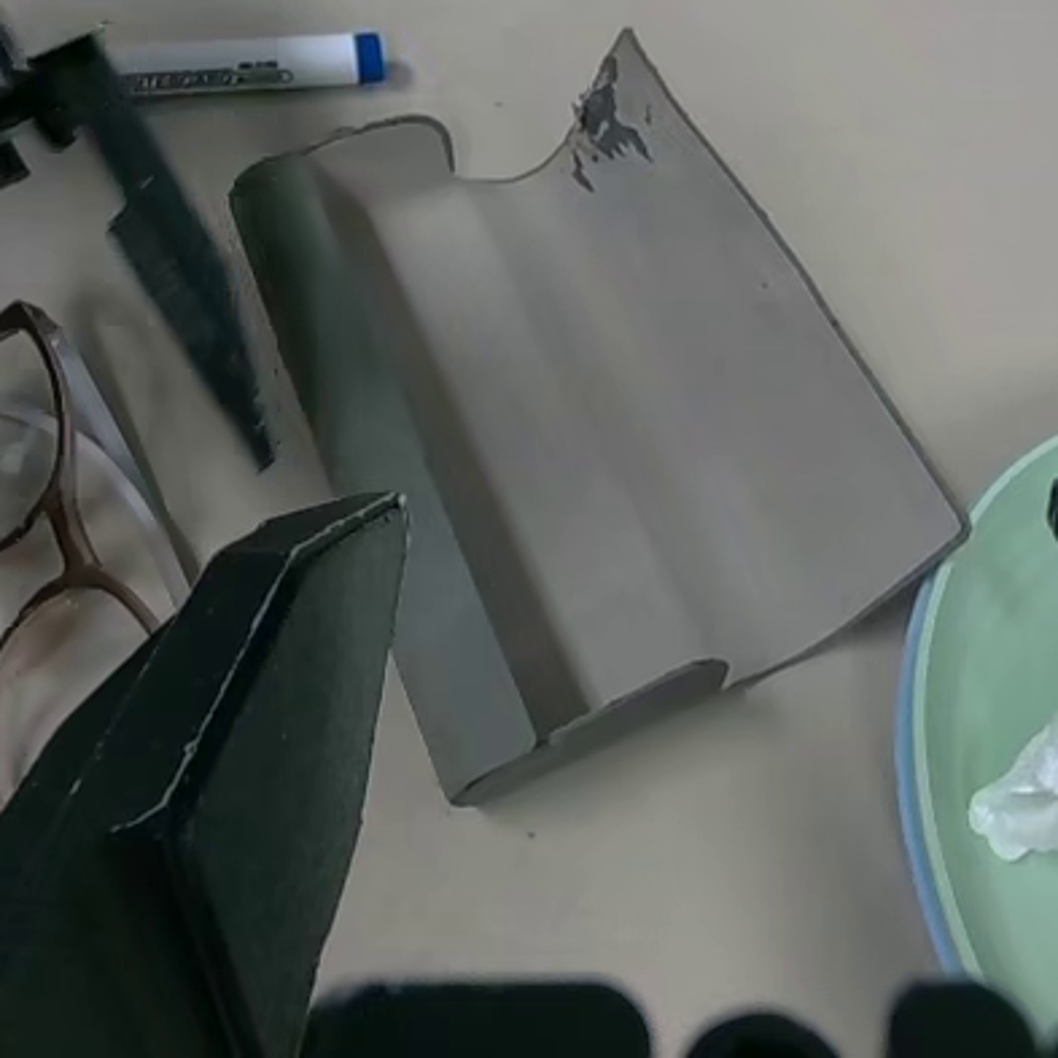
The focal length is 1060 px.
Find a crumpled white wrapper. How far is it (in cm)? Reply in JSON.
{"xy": [1051, 773], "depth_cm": 19.8}
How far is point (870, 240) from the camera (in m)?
0.29
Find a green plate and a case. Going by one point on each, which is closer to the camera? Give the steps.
Green plate: pixel (1013, 679), depth: about 21.8 cm
Case: pixel (566, 399), depth: about 24.4 cm
Depths: 21.8 < 24.4
Closer to the camera: green plate
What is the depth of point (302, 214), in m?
0.24
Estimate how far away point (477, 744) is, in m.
0.19
